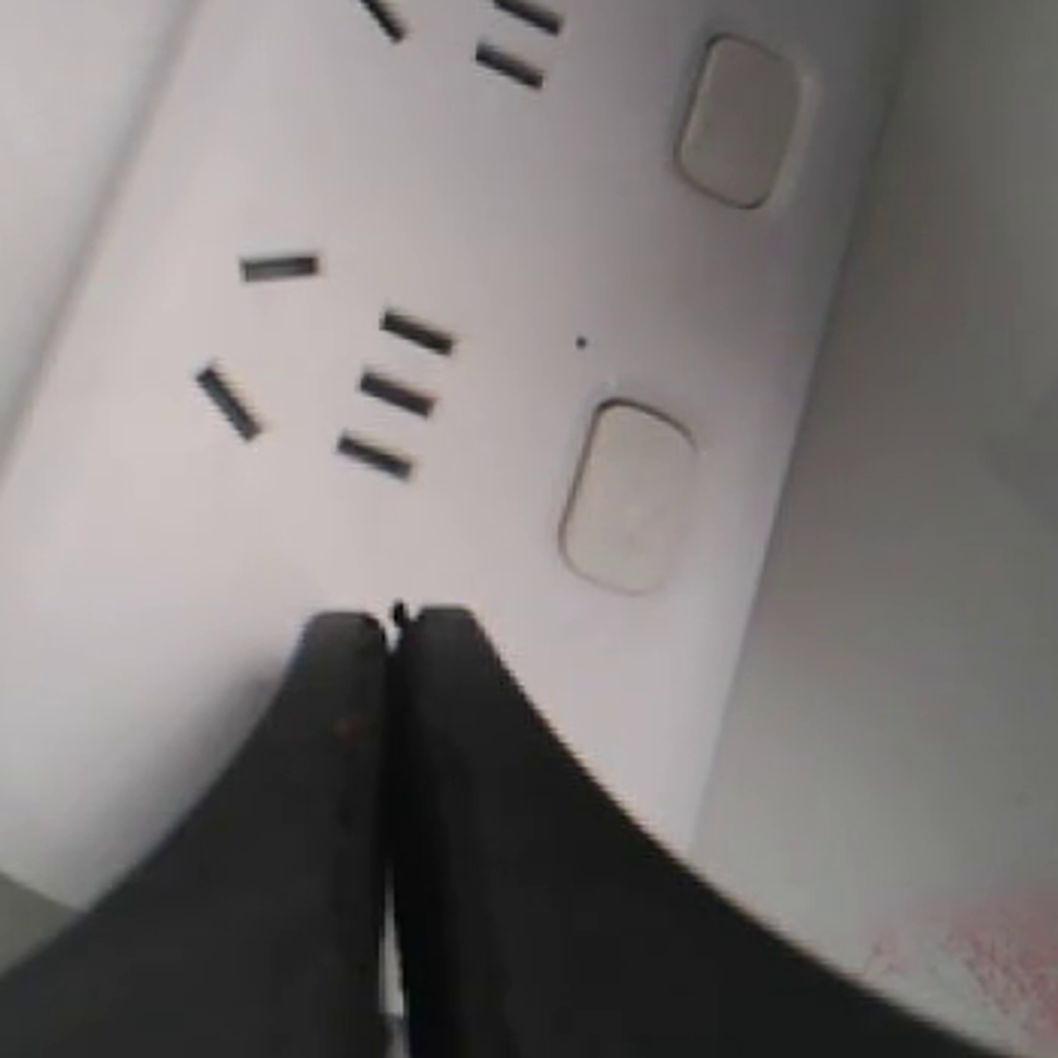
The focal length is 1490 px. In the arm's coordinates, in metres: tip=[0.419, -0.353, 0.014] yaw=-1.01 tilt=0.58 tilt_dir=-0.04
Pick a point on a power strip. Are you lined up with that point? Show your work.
Power strip: pixel (122, 544)
Going straight down, the gripper lands at: (263, 730)
Gap right in the picture ≈ -0.019 m
Gap up in the picture ≈ 0.019 m
Picture right, in the arm's axes = (cos(yaw), sin(yaw)) = (cos(-1.01), sin(-1.01)) = (0.532, -0.847)
Picture up, in the arm's axes = (-sin(yaw), cos(yaw)) = (0.847, 0.532)
Move = gap right × picture right + gap up × picture up = -0.019 × (0.532, -0.847) + 0.019 × (0.847, 0.532) = (0.006, 0.026) m
Goal = tip + move = (0.419, -0.353) + (0.006, 0.026) = (0.425, -0.327) m
Distance to move = √(0.006² + 0.026²) = 0.027 m
Lined up (within 0.02 m)? 0.027 ≥ 0.02, so no
